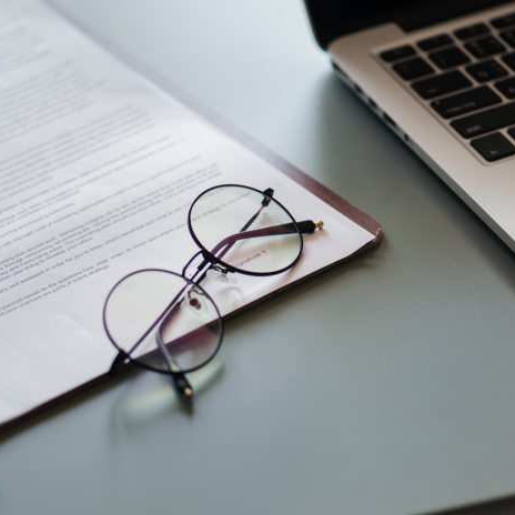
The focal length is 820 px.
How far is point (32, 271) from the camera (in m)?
0.36
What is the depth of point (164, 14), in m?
0.54
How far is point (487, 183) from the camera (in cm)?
37.9
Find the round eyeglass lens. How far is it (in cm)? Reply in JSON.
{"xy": [163, 321], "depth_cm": 34.3}
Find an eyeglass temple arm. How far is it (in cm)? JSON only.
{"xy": [265, 233], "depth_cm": 37.4}
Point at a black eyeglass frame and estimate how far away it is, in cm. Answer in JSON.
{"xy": [201, 274], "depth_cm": 36.3}
